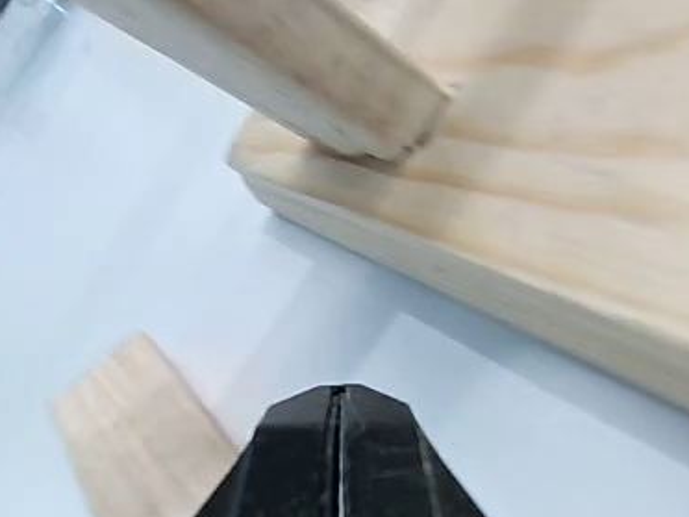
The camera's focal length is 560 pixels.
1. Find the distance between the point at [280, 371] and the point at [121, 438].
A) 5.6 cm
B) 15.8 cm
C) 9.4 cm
A)
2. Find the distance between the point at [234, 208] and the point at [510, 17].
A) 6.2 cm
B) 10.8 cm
B)
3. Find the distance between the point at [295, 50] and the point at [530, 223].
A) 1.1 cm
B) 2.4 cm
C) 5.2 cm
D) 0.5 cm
C)
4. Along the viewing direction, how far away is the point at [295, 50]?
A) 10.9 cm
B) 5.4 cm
A)
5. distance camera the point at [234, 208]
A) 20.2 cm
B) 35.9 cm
A)
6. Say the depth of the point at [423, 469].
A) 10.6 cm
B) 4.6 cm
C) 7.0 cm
C)
